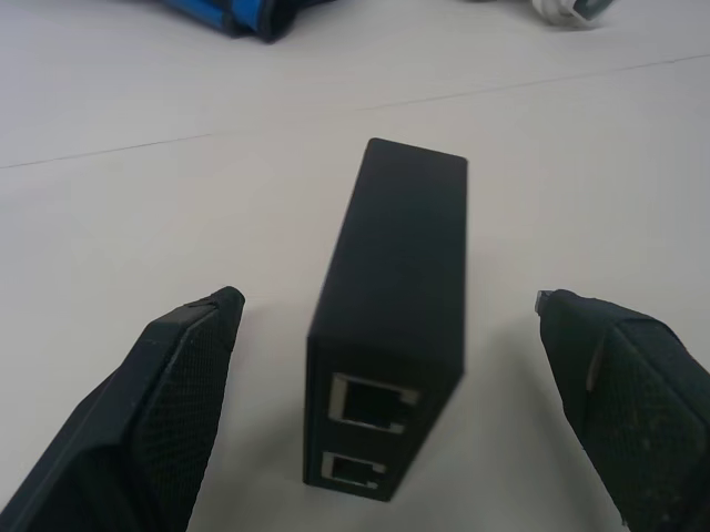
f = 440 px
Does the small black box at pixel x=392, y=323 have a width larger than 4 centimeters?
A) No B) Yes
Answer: A
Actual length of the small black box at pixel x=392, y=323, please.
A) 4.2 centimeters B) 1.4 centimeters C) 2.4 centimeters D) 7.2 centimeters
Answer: D
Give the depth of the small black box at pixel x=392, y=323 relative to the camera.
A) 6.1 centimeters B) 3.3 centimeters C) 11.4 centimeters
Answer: A
